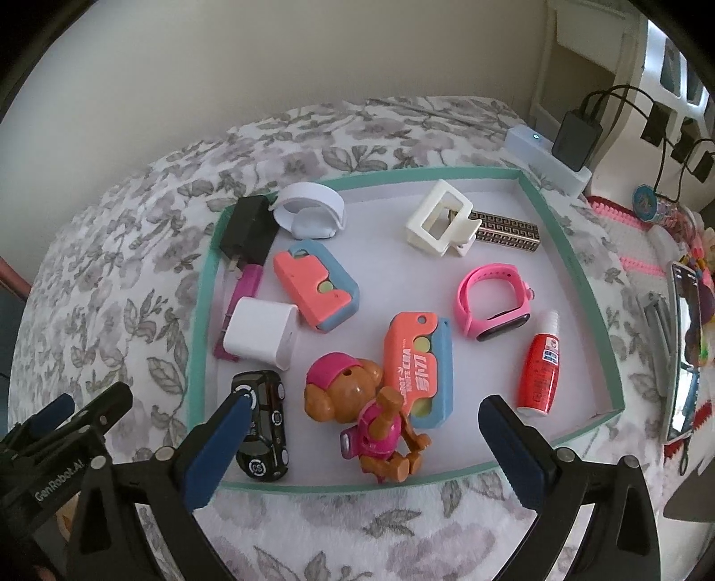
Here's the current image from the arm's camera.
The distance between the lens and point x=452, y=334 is 17.8cm.
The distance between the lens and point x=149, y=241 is 26.5cm.
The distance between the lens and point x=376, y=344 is 18.1cm.
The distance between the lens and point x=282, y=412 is 16.2cm.
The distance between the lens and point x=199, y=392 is 15.9cm.
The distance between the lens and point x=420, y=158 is 25.8cm.
